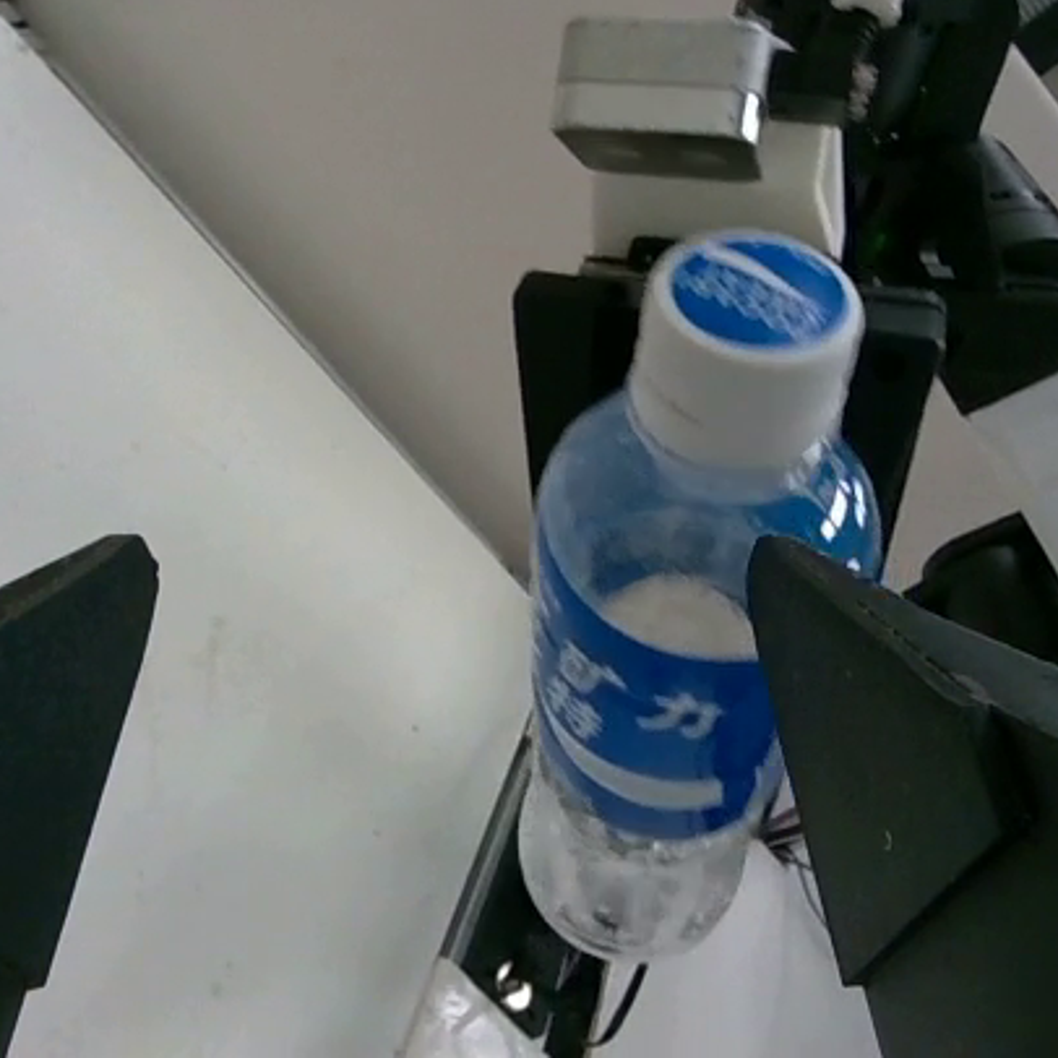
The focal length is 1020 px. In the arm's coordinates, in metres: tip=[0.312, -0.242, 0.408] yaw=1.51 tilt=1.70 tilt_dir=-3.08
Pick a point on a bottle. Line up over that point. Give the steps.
Bottle: pixel (715, 452)
Spot straight below the gripper: left of the image
Gap right in the image: about 0.027 m
Gap up in the image: about 0.020 m
Image right, in the arm's axes = (cos(yaw), sin(yaw)) = (cos(1.51), sin(1.51)) = (0.061, 0.998)
Image up, in the arm's axes = (-sin(yaw), cos(yaw)) = (-0.998, 0.061)
Move = gap right * image right + gap up * image up = 0.027 * (0.061, 0.998) + 0.020 * (-0.998, 0.061) = (-0.018, 0.028) m
New position = tip + move = (0.312, -0.242) + (-0.018, 0.028) = (0.294, -0.214) m
Distance to move = sqrt((-0.018)^2 + 0.028^2) = 0.033 m
Lined up before the move (within 0.02 m)? 0.033 >= 0.02, so no
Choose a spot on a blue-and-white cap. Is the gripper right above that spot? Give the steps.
Blue-and-white cap: pixel (749, 334)
Spot straight below the gripper: left of the image
Gap right in the image: about 0.017 m
Gap up in the image: about 0.025 m
Image right, in the arm's axes = (cos(yaw), sin(yaw)) = (cos(1.51), sin(1.51)) = (0.061, 0.998)
Image up, in the arm's axes = (-sin(yaw), cos(yaw)) = (-0.998, 0.061)
Move = gap right * image right + gap up * image up = 0.017 * (0.061, 0.998) + 0.025 * (-0.998, 0.061) = (-0.024, 0.018) m
New position = tip + move = (0.312, -0.242) + (-0.024, 0.018) = (0.288, -0.224) m
Distance to move = sqrt((-0.024)^2 + 0.018^2) = 0.030 m
Lined up (within 0.02 m)? 0.030 >= 0.02, so no
